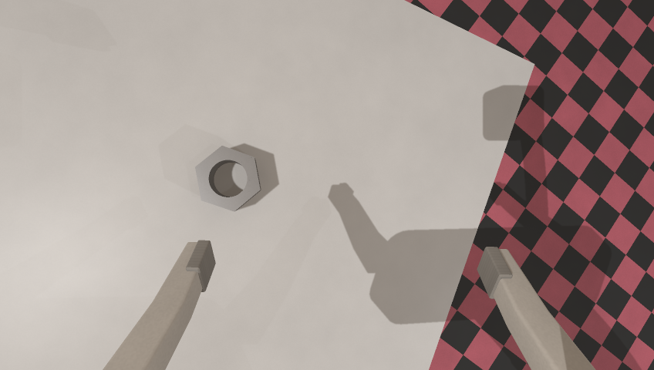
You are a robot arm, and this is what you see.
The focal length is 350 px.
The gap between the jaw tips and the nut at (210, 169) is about 13.0 centimeters.
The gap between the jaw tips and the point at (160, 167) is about 16.8 centimeters.
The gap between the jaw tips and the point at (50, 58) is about 24.4 centimeters.
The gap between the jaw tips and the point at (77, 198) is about 20.2 centimeters.
